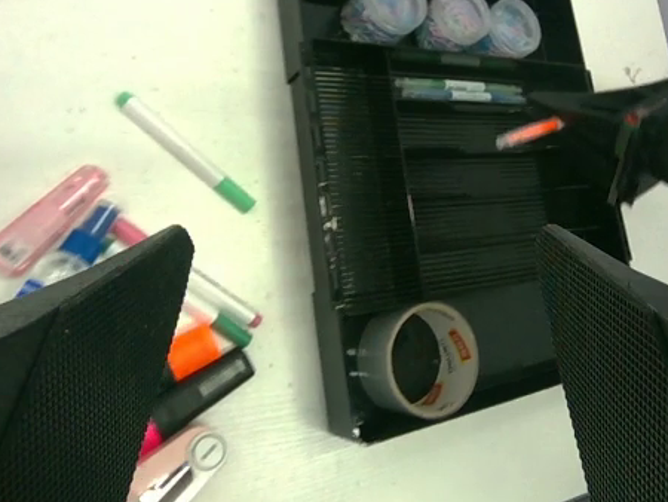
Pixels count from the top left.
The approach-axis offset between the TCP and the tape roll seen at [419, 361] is 123 millimetres.
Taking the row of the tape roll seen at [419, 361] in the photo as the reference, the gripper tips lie above it.
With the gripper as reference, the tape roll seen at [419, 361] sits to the right.
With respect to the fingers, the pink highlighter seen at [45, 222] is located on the left.
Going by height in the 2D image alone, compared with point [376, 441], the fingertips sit higher.
